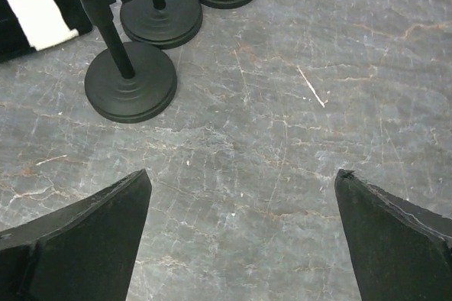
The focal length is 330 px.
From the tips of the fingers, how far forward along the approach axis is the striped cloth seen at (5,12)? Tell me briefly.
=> I'd say 11.9 in.
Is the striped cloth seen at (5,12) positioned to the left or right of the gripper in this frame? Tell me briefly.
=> My answer: left.
